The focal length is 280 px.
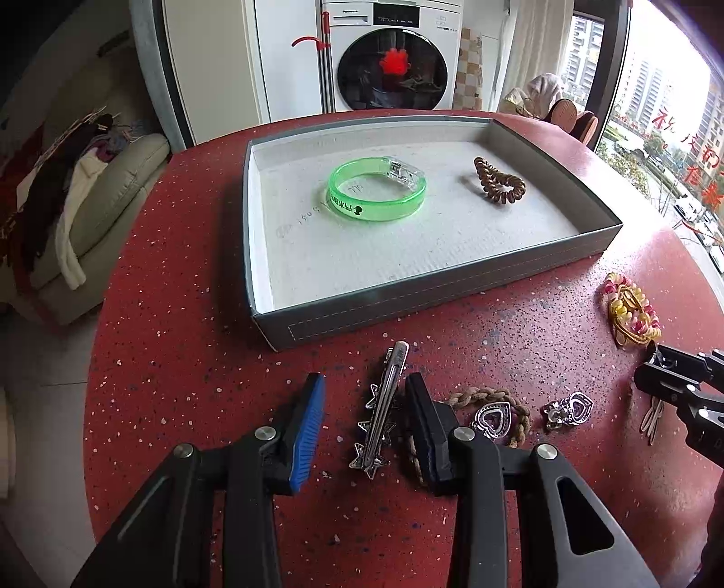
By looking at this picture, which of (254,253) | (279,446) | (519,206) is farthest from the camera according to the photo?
(519,206)

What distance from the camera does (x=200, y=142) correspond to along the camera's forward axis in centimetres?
73.1

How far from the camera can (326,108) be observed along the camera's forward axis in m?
0.850

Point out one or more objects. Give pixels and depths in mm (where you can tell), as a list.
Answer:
- red bench (181, 317): 153 mm
- white washing machine (389, 59)
- sofa (91, 208)
- brown spiral hair tie (498, 181)
- silver heart charm (493, 416): 114 mm
- star hair clip (379, 410): 119 mm

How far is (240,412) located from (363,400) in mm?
62

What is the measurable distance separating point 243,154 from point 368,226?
0.726 feet

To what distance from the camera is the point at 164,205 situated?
0.232 m

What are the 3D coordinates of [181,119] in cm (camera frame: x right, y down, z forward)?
(-62.8, -65.0, 63.3)

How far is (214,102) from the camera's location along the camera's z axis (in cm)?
62.9

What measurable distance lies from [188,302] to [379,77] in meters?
1.232

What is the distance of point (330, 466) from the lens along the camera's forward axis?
0.109 m

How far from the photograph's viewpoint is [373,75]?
2.853 feet

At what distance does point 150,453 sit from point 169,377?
0.157 feet

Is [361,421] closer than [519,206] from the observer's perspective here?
Yes

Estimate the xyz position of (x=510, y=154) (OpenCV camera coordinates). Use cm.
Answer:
(17.2, -18.3, 26.1)

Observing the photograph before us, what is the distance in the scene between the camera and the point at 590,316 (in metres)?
0.148

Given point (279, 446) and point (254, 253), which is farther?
point (254, 253)

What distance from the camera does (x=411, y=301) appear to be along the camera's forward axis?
135mm
